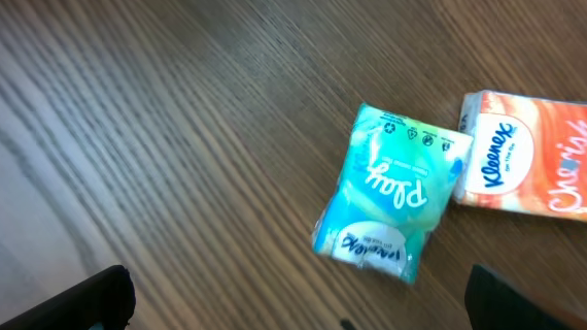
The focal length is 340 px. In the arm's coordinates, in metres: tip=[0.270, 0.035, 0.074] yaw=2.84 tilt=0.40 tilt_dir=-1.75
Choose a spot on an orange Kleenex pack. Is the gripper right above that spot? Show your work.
Orange Kleenex pack: at (548, 169)
Going straight down, the gripper lands at: (306, 219)
Offset right in the picture ≈ 0.106 m
Offset up in the picture ≈ 0.031 m
Picture right, in the arm's axes = (cos(yaw), sin(yaw)) = (cos(2.84), sin(2.84)) = (-0.955, 0.297)
Picture up, in the arm's axes = (-sin(yaw), cos(yaw)) = (-0.297, -0.955)
Move = offset right × picture right + offset up × picture up = 0.106 × (-0.955, 0.297) + 0.031 × (-0.297, -0.955) = (-0.110, 0.002) m
Target = tip + move = (0.270, 0.035) + (-0.110, 0.002) = (0.160, 0.037) m
Distance to move = √((-0.110)² + 0.002²) = 0.110 m
Lined up (within 0.02 m)? 0.110 ≥ 0.02, so no
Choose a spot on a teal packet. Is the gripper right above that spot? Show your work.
Teal packet: at (408, 155)
Going straight down, the gripper lands at: (306, 219)
Offset right in the picture ≈ 0.043 m
Offset up in the picture ≈ 0.036 m
Picture right, in the arm's axes = (cos(yaw), sin(yaw)) = (cos(2.84), sin(2.84)) = (-0.955, 0.297)
Picture up, in the arm's axes = (-sin(yaw), cos(yaw)) = (-0.297, -0.955)
Move = offset right × picture right + offset up × picture up = 0.043 × (-0.955, 0.297) + 0.036 × (-0.297, -0.955) = (-0.052, -0.022) m
Target = tip + move = (0.270, 0.035) + (-0.052, -0.022) = (0.218, 0.013) m
Distance to move = √((-0.052)² + (-0.022)²) = 0.056 m
Lined up (within 0.02 m)? 0.056 ≥ 0.02, so no
